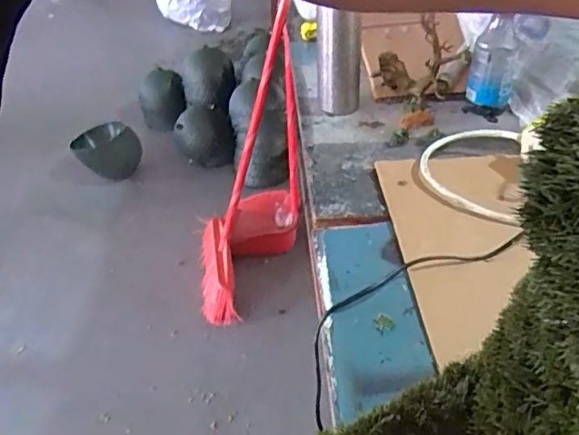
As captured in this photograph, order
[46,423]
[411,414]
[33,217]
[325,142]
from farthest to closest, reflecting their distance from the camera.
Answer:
[33,217]
[46,423]
[325,142]
[411,414]

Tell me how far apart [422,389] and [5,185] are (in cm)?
228.0

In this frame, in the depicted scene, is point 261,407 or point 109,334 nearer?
point 261,407

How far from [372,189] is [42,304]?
1.33 m

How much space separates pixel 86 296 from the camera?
1.69 m

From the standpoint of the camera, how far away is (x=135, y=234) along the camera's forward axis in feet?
6.18

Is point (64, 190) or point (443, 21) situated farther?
point (64, 190)

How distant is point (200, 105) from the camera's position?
2.37 meters

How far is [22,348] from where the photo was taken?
1.52 metres

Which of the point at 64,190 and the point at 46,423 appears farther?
the point at 64,190

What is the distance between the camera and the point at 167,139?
2.46 metres

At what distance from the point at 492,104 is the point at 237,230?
3.864 feet

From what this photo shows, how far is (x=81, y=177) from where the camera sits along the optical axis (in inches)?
87.00

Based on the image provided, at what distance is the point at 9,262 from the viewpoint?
1.82m

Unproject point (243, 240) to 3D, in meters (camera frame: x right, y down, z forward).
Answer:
(-0.149, 0.074, 1.807)

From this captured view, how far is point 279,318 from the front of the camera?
153.3 centimetres

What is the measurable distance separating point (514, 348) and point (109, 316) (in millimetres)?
1491

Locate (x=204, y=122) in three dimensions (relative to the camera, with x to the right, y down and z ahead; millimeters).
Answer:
(-351, -392, 2286)

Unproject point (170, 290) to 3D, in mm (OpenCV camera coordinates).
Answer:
(-354, 216, 1655)

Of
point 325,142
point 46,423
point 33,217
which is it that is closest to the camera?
point 325,142

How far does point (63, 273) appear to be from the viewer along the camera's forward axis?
176.9cm

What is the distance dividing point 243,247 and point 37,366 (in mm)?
674

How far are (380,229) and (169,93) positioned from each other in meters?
2.20
